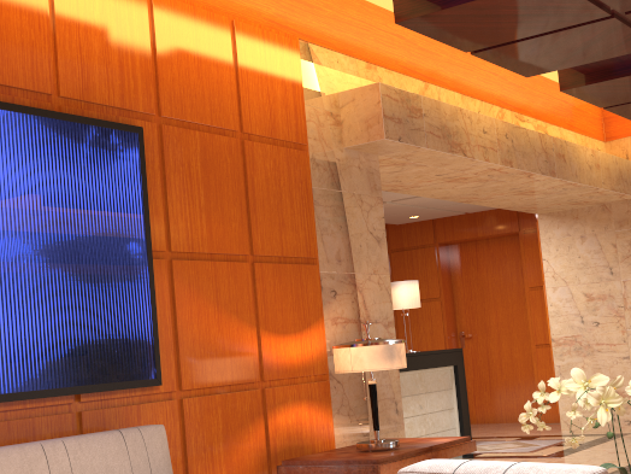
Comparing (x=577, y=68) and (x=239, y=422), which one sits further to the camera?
(x=577, y=68)

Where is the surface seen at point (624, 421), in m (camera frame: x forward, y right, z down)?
(12.96, 3.68, 2.20)

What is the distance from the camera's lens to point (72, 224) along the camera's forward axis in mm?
5440

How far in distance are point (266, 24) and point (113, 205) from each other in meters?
2.21

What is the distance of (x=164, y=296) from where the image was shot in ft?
19.8

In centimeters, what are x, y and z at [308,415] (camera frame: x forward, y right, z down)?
(709, -5, 118)

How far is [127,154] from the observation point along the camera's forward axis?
586 cm

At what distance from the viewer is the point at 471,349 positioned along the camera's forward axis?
15.9 m

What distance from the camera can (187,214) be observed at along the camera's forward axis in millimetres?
6308

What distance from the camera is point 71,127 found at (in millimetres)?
5529

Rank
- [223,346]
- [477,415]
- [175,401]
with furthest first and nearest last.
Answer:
[477,415]
[223,346]
[175,401]

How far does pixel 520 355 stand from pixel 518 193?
4.59 meters

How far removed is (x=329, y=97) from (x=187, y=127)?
177cm

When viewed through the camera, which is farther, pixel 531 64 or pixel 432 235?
pixel 432 235

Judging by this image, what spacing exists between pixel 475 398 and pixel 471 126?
7.55 meters

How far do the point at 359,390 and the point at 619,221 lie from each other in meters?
6.43

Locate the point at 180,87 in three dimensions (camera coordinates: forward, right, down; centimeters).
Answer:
(641, -82, -90)

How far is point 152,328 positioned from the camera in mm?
5839

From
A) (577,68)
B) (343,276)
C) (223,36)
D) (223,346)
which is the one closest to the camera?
(223,346)

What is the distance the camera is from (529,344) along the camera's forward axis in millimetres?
15417

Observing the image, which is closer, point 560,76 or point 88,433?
point 88,433

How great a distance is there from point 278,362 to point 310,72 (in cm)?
219

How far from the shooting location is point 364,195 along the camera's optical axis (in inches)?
322
